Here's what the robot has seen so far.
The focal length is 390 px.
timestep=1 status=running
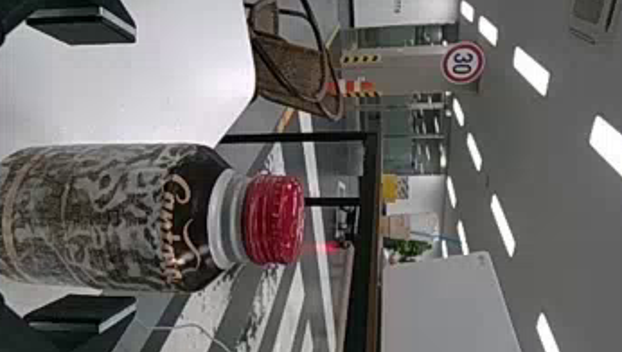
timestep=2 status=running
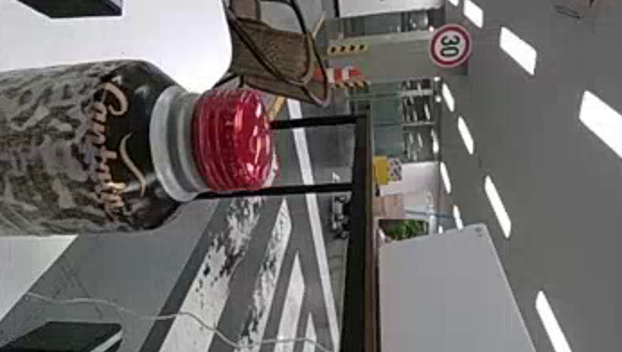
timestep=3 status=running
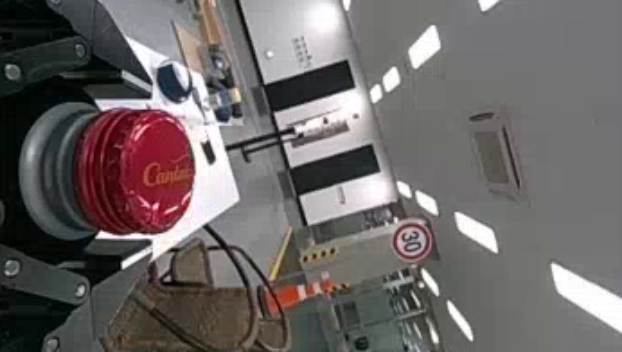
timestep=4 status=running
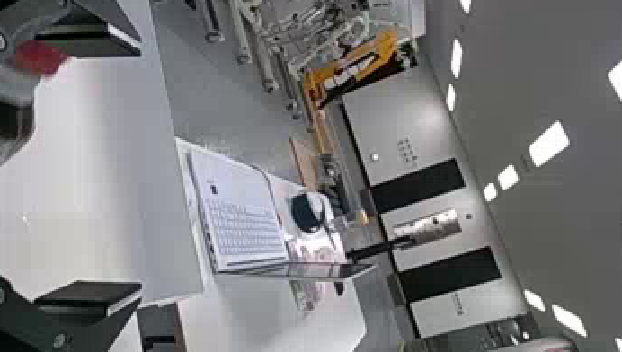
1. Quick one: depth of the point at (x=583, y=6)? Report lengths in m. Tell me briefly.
About 2.93 m.
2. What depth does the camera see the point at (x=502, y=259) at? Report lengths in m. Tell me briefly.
The point at (x=502, y=259) sits about 9.03 m away.
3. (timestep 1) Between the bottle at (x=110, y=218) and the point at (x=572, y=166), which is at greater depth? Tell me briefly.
The point at (x=572, y=166) is farther.
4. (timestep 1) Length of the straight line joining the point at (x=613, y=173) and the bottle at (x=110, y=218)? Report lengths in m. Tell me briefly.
Best guess: 3.80 m.
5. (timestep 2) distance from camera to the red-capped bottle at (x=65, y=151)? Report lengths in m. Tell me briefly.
Roughly 0.12 m.
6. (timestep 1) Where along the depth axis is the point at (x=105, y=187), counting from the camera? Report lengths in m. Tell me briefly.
The point at (x=105, y=187) sits about 0.15 m away.
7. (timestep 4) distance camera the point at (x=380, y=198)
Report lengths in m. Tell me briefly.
It's roughly 9.82 m from the lens.
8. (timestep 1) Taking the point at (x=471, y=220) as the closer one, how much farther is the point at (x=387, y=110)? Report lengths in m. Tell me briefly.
2.42 m behind.
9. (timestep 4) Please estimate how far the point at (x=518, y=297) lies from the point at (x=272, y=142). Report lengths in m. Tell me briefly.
roughly 7.88 m
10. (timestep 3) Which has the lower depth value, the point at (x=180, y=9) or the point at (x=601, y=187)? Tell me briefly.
The point at (x=601, y=187) is closest.
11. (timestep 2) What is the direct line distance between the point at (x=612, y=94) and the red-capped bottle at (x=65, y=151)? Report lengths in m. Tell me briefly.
Just about 3.64 m.
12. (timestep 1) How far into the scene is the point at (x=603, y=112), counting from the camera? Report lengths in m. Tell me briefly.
Somewhere near 3.12 m.
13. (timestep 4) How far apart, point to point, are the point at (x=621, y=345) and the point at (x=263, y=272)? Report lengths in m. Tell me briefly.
Close to 5.25 m.
